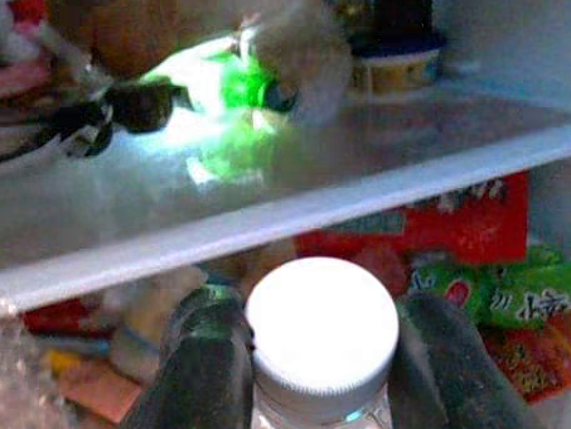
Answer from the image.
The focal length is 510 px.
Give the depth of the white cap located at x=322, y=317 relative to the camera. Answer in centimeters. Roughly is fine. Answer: 9 centimeters
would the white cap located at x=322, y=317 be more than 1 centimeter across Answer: Yes
